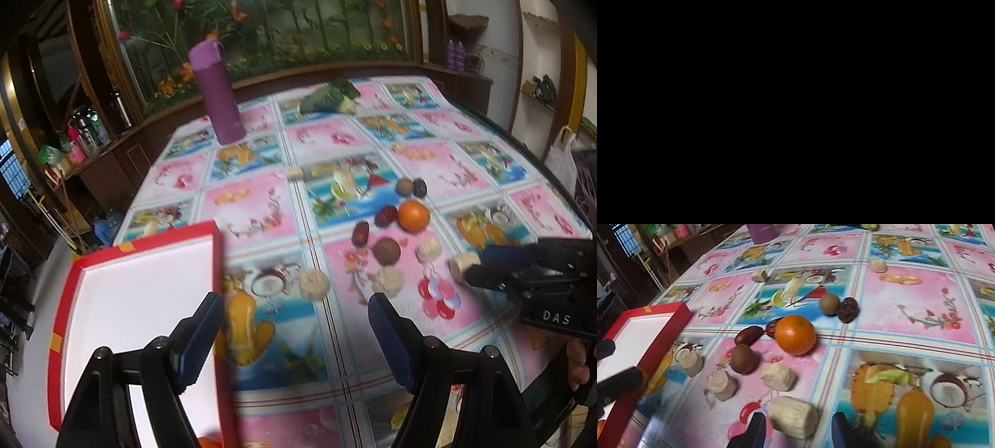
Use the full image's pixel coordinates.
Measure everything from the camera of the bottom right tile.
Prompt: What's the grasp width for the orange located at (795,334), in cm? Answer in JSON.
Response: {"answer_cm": 3.6}

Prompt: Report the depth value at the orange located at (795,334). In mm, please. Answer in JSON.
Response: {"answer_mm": 167}

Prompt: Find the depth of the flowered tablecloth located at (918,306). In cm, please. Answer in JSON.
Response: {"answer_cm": 18.4}

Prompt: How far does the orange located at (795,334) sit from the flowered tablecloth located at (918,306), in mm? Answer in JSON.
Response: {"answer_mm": 135}

